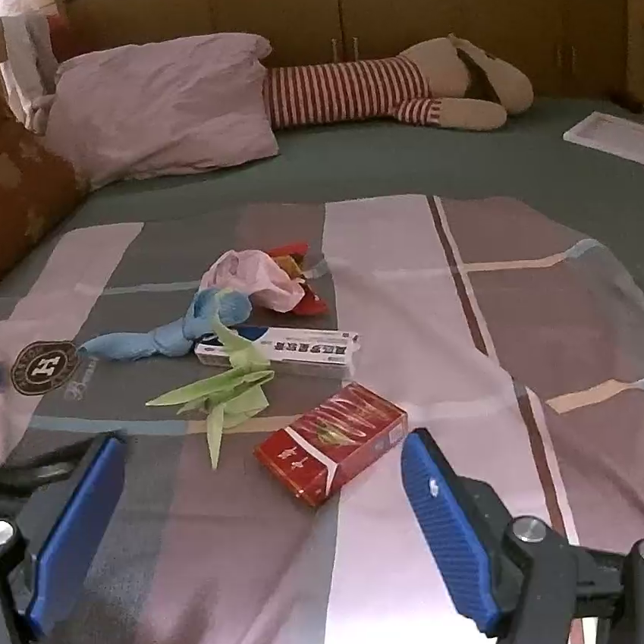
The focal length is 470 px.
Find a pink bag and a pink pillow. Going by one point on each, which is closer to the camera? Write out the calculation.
Pink bag: pixel (255, 278), depth: about 38.8 cm
Pink pillow: pixel (160, 106), depth: about 85.9 cm
Comparison: 38.8 < 85.9
Answer: pink bag
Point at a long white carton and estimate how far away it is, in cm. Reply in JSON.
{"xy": [278, 350], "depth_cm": 38.4}
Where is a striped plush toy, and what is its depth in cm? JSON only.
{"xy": [395, 91], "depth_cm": 95.4}
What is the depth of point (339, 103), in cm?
97.1
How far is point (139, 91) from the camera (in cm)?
88.4
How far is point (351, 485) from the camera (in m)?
0.286
